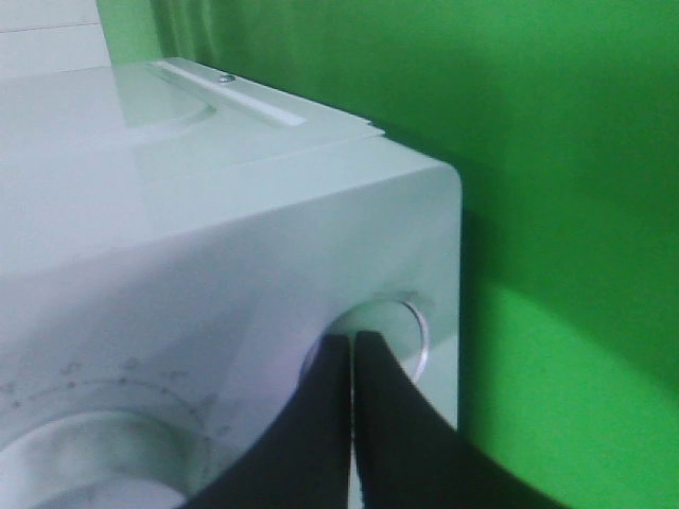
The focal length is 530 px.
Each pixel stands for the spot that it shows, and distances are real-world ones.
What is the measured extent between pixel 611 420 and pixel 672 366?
2.3 cm

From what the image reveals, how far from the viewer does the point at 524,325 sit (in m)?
0.134

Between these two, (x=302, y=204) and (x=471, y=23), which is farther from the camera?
(x=471, y=23)

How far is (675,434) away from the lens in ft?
0.342

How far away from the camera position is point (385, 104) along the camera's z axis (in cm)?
16.7

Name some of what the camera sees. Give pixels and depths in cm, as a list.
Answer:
- button (387,322): 12.3 cm

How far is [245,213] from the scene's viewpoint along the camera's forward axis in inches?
4.00

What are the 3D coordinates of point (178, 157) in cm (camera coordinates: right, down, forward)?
(-4.1, -2.0, 13.6)

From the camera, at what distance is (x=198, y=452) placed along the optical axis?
4.13 inches

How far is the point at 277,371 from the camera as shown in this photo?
11.3 cm

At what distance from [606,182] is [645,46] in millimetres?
26

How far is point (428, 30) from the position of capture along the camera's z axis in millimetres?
143

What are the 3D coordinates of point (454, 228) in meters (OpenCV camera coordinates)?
(0.027, -0.002, 0.125)

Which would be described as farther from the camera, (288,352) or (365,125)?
(365,125)

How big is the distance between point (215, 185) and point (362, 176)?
0.106ft

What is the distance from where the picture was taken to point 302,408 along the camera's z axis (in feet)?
0.275

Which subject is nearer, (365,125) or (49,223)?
(49,223)

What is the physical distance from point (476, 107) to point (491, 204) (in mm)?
25
